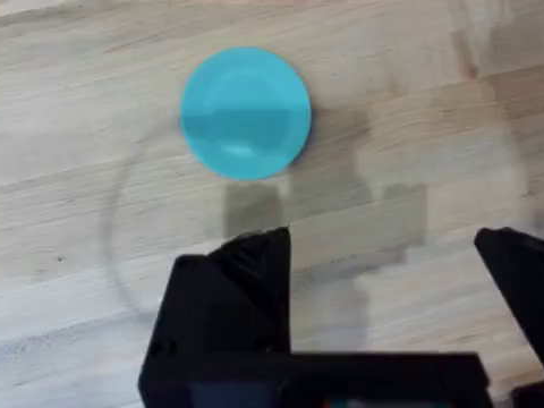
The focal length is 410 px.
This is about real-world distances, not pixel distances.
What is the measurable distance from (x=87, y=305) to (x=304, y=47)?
310 mm

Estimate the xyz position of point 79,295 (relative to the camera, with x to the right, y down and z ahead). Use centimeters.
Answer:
(-17.8, 8.5, 39.1)

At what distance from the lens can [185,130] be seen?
0.370 m

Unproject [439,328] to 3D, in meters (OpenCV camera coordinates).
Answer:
(0.168, 0.125, 0.407)

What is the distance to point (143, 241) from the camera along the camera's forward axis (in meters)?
0.387

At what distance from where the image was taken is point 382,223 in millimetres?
393

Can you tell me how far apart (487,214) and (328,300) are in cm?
17.8

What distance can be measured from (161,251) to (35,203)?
0.118 meters

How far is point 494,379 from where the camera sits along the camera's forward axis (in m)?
0.415

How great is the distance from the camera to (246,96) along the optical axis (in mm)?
371

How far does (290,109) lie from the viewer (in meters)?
0.372

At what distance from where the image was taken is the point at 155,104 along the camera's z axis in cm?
37.4

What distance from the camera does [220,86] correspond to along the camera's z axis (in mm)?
369

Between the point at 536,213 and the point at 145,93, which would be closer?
the point at 145,93

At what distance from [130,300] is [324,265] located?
0.186 metres

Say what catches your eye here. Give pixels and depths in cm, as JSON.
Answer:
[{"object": "teal plate", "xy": [245, 111], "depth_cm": 37.3}]
